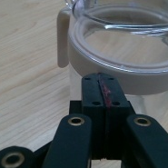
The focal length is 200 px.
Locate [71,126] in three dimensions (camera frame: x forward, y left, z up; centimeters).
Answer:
(7.0, 0.5, -1.5)

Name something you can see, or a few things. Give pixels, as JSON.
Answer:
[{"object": "jar", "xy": [132, 52]}]

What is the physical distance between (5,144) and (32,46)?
144 millimetres

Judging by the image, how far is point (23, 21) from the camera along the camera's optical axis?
317mm

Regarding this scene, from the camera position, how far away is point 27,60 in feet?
0.809

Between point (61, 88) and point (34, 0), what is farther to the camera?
point (34, 0)

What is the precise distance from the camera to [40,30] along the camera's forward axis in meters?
0.297

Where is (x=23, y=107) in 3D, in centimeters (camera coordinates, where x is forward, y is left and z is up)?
(19.4, 6.0, -2.3)

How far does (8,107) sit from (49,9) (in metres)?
0.221

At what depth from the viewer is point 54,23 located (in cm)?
31.1

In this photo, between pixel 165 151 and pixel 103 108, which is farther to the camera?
pixel 103 108

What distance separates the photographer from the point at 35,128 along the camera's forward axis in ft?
0.586

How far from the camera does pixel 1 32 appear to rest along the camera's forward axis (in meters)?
0.291

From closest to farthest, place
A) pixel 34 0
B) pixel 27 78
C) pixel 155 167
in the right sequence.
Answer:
pixel 155 167 < pixel 27 78 < pixel 34 0

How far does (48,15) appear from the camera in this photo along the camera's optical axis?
0.331 m

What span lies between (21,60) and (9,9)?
0.153m

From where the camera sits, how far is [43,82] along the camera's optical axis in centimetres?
22.0
